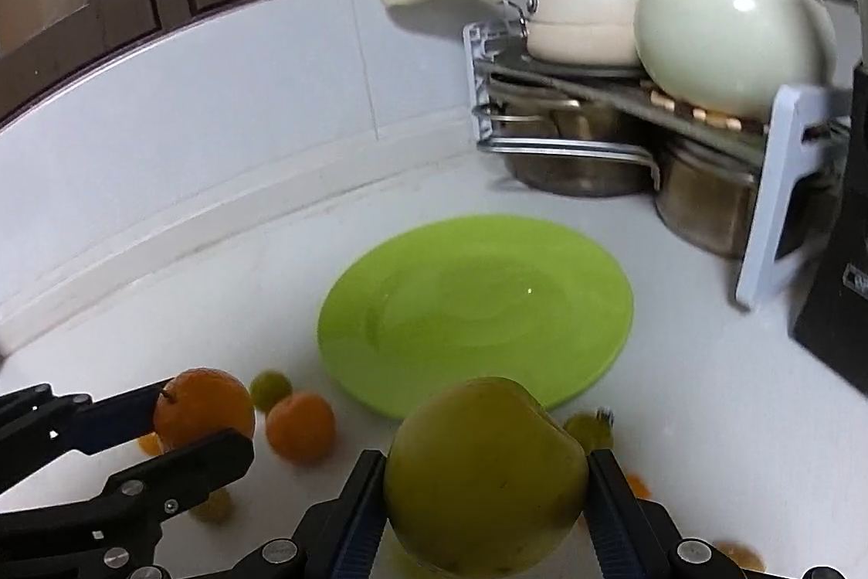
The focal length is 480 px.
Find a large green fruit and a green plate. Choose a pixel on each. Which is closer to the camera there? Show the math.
Large green fruit: at (485, 485), depth ≈ 9.3 cm
Green plate: at (455, 300), depth ≈ 35.1 cm
Compare the depths: 9.3 < 35.1
Answer: large green fruit
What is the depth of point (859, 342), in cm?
23.9
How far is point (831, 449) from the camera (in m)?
0.225
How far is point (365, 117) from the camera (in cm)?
50.1
